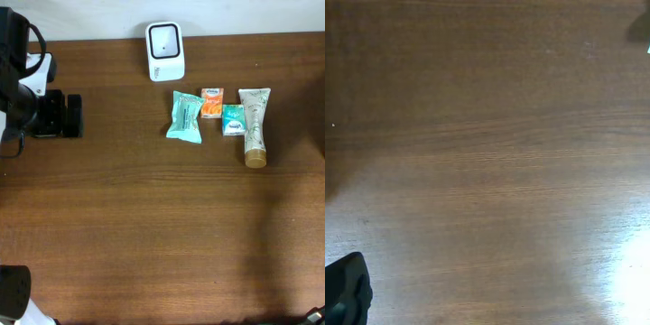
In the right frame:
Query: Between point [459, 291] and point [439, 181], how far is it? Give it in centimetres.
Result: 16.1 cm
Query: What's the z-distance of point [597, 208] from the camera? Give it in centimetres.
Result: 39.7 cm
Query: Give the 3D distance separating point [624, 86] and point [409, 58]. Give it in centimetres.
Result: 27.3 cm
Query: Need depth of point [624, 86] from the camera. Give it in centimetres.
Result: 36.7 cm
